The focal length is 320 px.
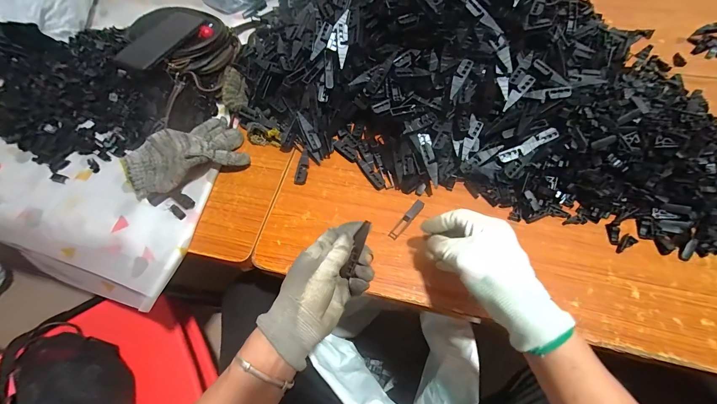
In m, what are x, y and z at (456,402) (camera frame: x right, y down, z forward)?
(0.147, 0.300, 0.478)

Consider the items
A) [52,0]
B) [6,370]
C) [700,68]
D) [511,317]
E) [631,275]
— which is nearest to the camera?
[511,317]

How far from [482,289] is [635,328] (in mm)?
237

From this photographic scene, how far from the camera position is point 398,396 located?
2.566ft

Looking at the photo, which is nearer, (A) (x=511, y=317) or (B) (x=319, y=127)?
(A) (x=511, y=317)

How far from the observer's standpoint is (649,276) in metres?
0.41

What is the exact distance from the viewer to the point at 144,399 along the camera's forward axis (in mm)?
541

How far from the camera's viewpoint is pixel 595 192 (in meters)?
0.43

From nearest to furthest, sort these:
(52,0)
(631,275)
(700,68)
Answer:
(631,275) < (700,68) < (52,0)

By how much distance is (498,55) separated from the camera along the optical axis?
17.93 inches

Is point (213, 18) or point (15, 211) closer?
point (15, 211)

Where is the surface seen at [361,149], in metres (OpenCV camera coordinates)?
(0.005, -0.085, 0.514)

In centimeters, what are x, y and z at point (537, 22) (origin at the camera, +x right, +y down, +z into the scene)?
(26.9, -26.9, 47.9)

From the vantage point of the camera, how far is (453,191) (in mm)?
483

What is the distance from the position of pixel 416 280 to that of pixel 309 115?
31.0 cm

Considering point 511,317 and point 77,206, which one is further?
point 77,206

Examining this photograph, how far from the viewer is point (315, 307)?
31.8 cm

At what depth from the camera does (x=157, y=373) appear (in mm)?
565

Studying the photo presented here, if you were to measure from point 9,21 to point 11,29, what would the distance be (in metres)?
0.05

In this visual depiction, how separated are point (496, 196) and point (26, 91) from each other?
88.4cm

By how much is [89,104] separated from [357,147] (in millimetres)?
508

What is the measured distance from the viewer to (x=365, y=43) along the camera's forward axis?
18.97 inches

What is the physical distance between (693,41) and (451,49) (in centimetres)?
52.4
